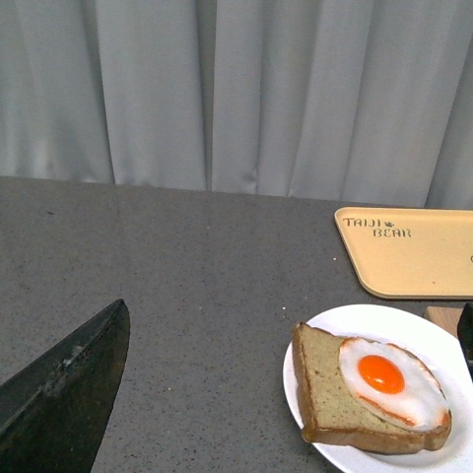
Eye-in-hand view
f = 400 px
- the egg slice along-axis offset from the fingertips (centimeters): 15.3
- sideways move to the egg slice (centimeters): 9.6 right
